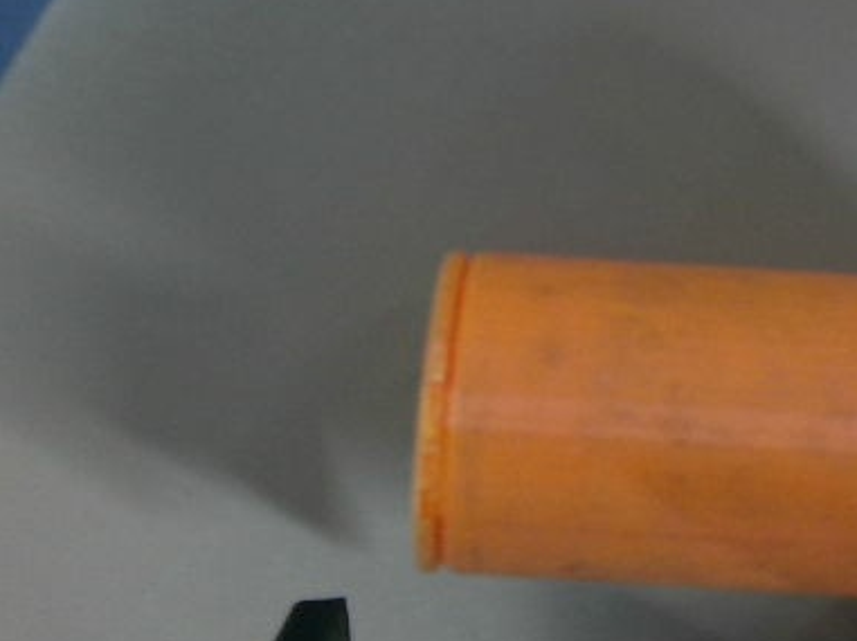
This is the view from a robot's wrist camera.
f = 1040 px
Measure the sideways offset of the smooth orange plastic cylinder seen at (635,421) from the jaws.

Measured sideways from the fingers, the position of the smooth orange plastic cylinder seen at (635,421) is 0.5 cm to the left.

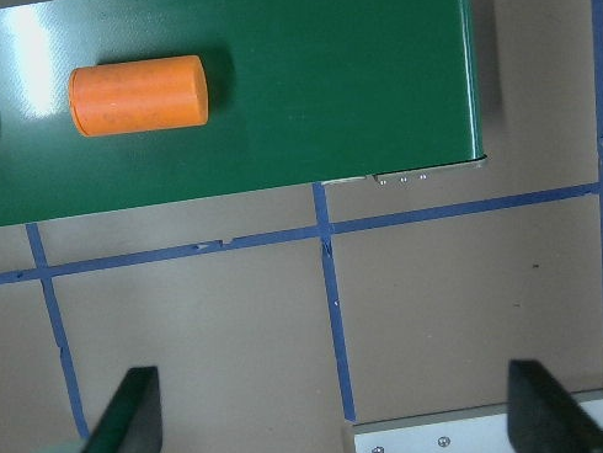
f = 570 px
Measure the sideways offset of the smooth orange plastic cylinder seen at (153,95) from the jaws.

Measured sideways from the fingers, the position of the smooth orange plastic cylinder seen at (153,95) is 9.8 cm to the left.

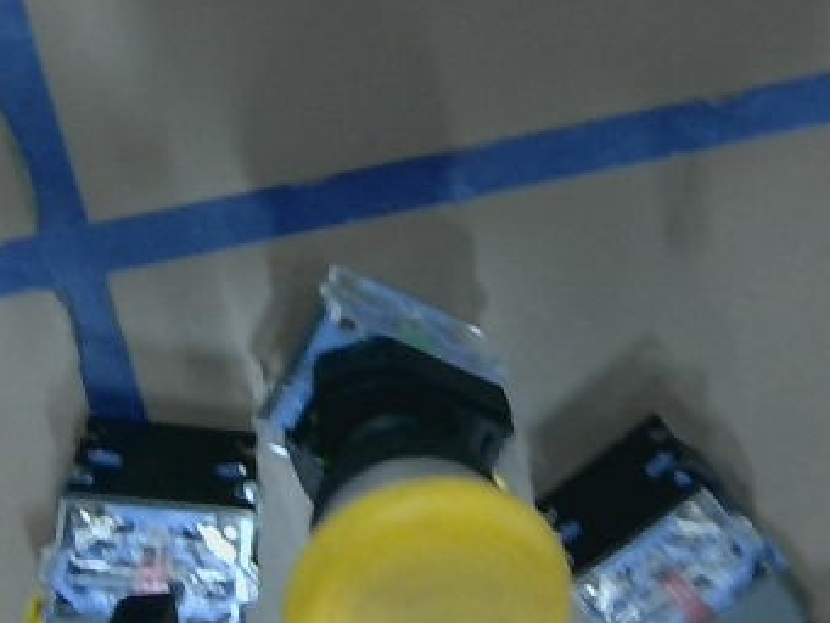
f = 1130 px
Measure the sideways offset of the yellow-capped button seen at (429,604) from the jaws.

Measured sideways from the fingers, the position of the yellow-capped button seen at (429,604) is 1.2 cm to the left.

